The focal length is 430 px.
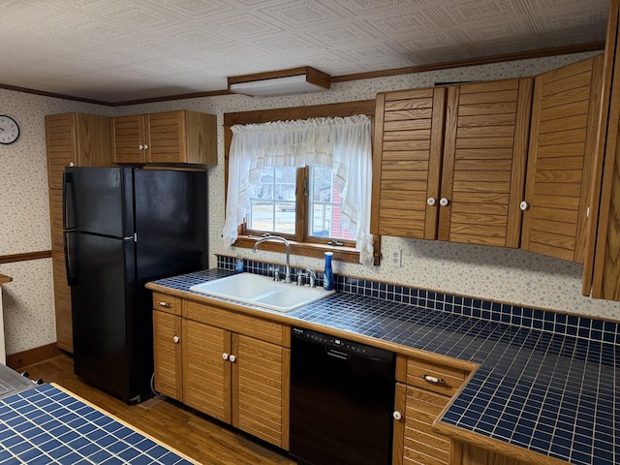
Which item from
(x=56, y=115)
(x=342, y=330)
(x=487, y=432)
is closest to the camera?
(x=487, y=432)

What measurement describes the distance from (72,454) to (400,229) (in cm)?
173

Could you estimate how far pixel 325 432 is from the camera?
7.52 ft

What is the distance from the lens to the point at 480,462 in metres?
1.37

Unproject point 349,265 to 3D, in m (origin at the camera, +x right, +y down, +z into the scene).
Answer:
(0.26, 0.22, 2.87)

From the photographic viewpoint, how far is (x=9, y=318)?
3555mm

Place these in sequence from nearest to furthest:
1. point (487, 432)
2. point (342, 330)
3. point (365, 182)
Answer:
point (487, 432) < point (342, 330) < point (365, 182)

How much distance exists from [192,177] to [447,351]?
91.8 inches

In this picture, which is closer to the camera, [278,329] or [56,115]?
[278,329]

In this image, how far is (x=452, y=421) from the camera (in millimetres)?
1366

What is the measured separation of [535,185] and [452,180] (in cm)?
37

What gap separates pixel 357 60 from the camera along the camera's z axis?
7.87ft

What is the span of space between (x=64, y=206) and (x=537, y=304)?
10.7 ft

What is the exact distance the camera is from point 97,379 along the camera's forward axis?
327 cm

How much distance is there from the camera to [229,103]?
3.35 metres

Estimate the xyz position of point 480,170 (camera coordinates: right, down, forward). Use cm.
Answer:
(80, -29, 203)

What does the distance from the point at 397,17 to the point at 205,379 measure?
7.77ft

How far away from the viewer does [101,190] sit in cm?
303

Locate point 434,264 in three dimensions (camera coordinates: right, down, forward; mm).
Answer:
(732, 191, 2547)

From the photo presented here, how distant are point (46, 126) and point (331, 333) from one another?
10.1 feet

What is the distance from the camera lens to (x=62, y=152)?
11.7 feet

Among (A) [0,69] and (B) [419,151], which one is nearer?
(B) [419,151]

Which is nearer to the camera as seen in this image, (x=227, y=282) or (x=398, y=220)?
(x=398, y=220)
